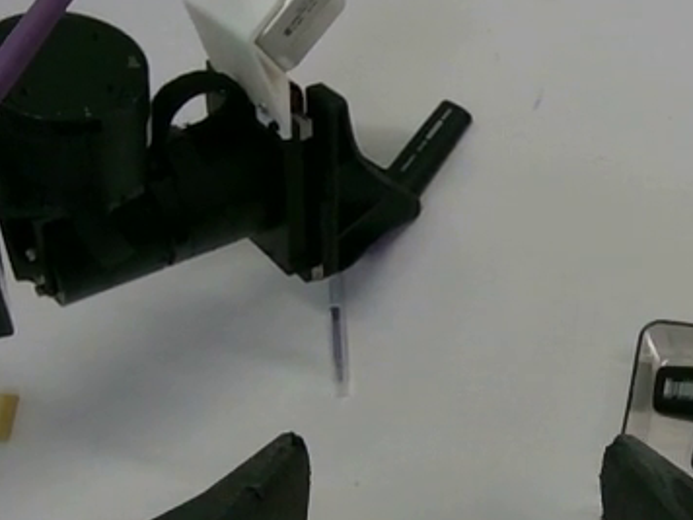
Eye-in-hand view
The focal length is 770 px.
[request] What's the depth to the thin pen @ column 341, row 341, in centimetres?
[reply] 46.0 centimetres
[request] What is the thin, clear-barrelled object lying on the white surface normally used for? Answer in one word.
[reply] Writing
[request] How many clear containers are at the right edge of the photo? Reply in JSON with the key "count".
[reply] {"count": 1}
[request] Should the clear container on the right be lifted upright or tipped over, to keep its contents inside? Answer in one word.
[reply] Upright
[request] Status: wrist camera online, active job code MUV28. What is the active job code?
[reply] The active job code is MUV28.
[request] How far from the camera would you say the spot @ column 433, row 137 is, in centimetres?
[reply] 46.7 centimetres
